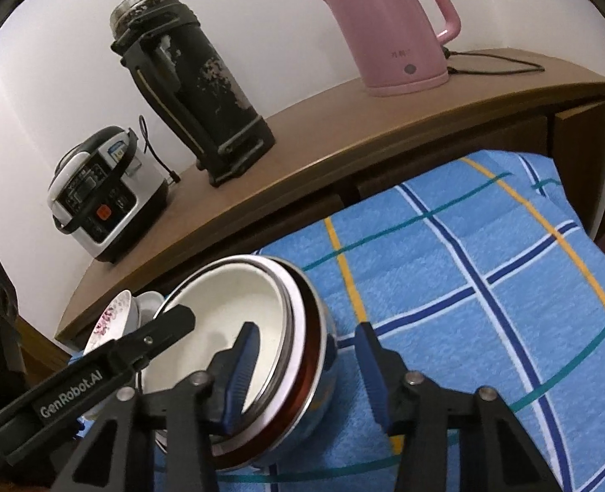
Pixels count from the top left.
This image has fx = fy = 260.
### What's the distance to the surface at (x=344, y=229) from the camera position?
Roughly 8.9 in.

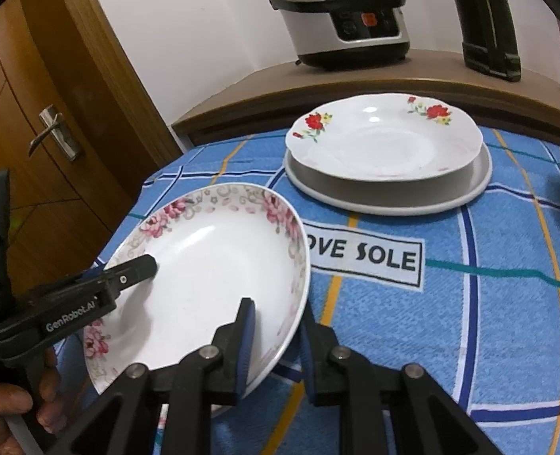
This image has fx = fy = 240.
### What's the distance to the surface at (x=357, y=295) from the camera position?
Roughly 4.8 in.

